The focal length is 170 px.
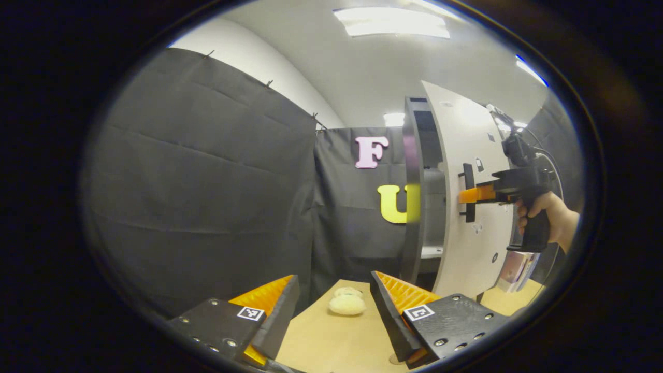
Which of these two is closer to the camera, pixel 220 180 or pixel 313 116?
pixel 220 180

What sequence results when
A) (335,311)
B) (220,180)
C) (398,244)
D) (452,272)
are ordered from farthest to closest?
(398,244) > (220,180) > (335,311) > (452,272)

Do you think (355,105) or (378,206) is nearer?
(378,206)

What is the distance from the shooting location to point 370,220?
3.532 feet

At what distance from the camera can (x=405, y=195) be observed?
1100mm

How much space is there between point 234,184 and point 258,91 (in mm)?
719

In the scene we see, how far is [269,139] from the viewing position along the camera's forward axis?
944 millimetres

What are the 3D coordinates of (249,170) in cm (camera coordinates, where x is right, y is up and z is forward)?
(-43.9, 10.8, 79.9)

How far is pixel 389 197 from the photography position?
1116 mm

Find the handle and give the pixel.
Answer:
[470, 213]

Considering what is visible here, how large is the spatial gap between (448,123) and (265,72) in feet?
5.77

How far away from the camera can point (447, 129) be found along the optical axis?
34.2cm

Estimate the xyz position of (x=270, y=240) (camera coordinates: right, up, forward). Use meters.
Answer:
(-0.349, -0.331, 0.849)

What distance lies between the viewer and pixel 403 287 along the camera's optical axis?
9.5 cm

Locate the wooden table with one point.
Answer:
(331,342)

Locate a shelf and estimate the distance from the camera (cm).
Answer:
(431, 250), 45.1 cm

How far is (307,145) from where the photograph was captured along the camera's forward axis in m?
1.31

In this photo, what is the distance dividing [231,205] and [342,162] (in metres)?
0.92

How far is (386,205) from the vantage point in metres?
1.10

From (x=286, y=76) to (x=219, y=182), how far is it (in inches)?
69.77
